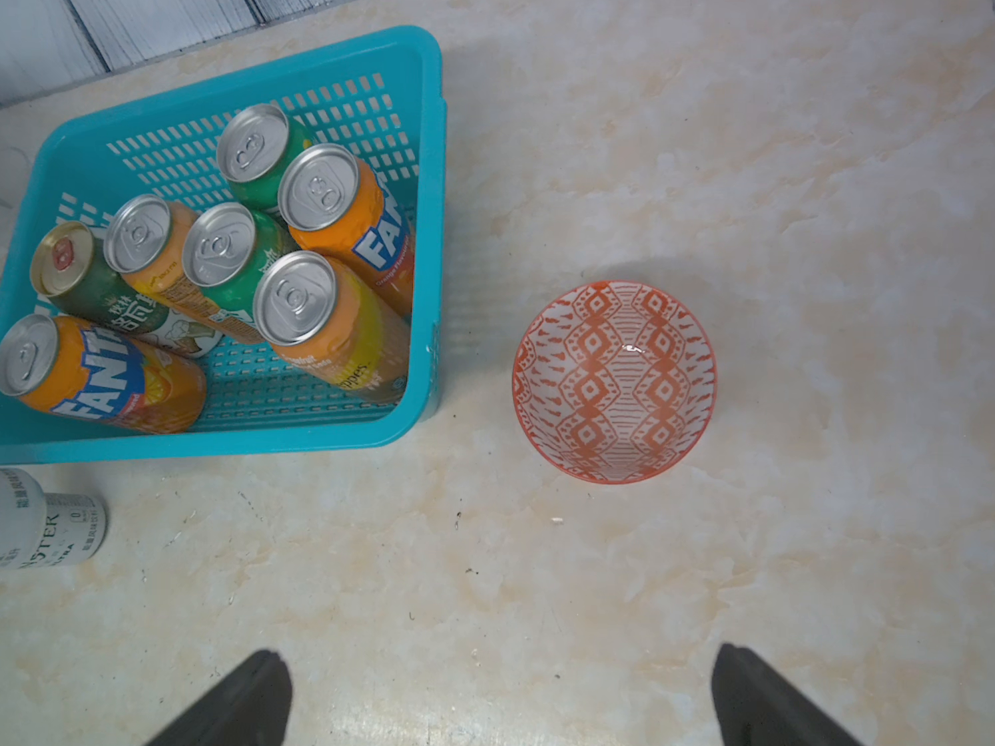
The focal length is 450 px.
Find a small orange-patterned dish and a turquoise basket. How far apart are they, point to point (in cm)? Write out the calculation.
Small orange-patterned dish: pixel (615, 361), depth ≈ 30.1 cm
Turquoise basket: pixel (362, 88), depth ≈ 32.1 cm
Difference across the image ≈ 25.5 cm
Depth difference = 32.1 - 30.1 = 2.0 cm
Straight-line distance = √(difference across the image² + depth difference²) = √(25.5² + 2.0²) = 25.6 cm
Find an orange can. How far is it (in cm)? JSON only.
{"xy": [74, 369], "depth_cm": 29.2}
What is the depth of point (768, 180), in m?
0.32
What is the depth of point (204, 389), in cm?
38.6
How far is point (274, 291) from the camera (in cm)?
25.3
